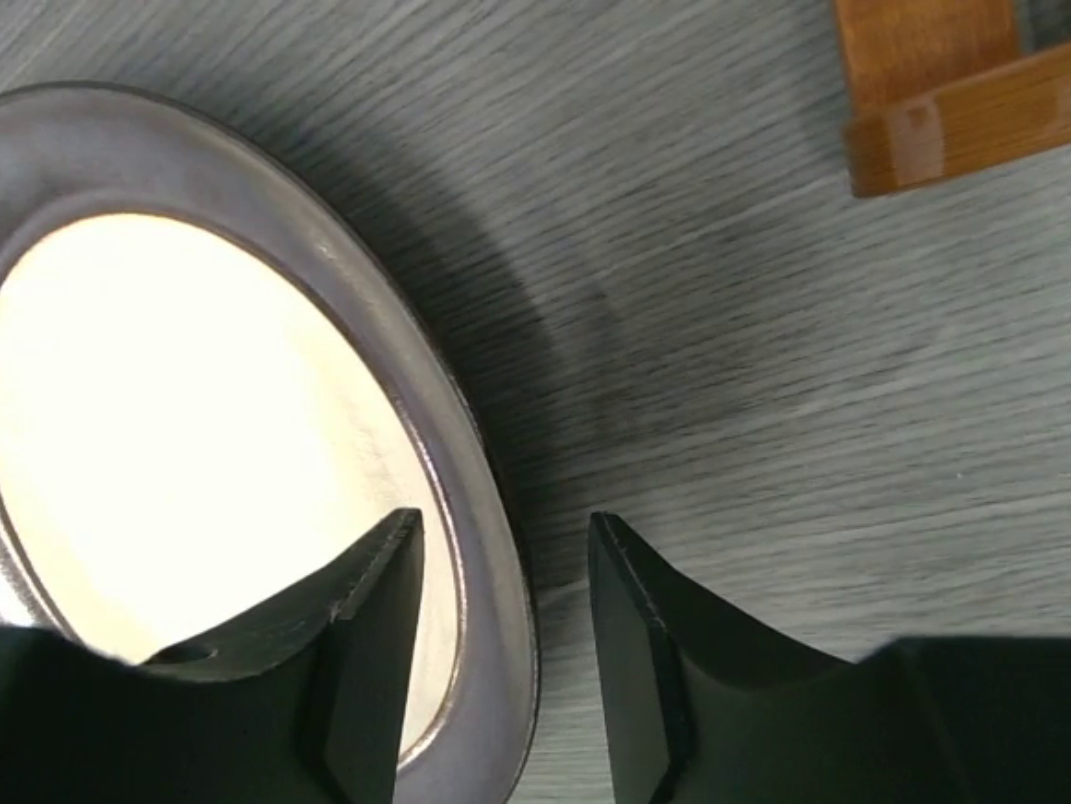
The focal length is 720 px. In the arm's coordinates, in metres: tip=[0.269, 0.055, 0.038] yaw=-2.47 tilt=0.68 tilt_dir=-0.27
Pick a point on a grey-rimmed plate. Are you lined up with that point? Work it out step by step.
Grey-rimmed plate: pixel (43, 157)
Where the gripper would land if lowered vertically: (501, 528)
Offset right in the image ≈ -0.112 m
Offset up in the image ≈ 0.073 m
Image right, in the arm's axes = (cos(yaw), sin(yaw)) = (cos(-2.47), sin(-2.47)) = (-0.783, -0.622)
Image up, in the arm's axes = (-sin(yaw), cos(yaw)) = (0.622, -0.783)
Move = offset right × image right + offset up × image up = -0.112 × (-0.783, -0.622) + 0.073 × (0.622, -0.783) = (0.133, 0.013) m
New position = tip + move = (0.269, 0.055) + (0.133, 0.013) = (0.402, 0.068) m
Length of the move = √(0.133² + 0.013²) = 0.134 m
Lined up (within 0.02 m)? 0.134 ≥ 0.02, so no
